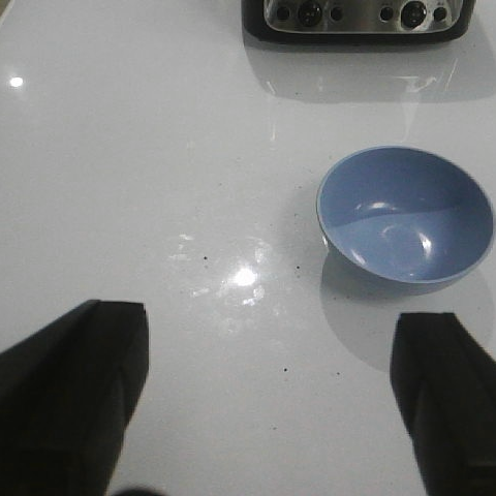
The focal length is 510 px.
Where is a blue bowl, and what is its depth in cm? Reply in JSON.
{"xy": [403, 214], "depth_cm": 45.0}
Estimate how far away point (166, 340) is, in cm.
38.0
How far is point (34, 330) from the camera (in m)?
0.386
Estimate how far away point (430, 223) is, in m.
0.441
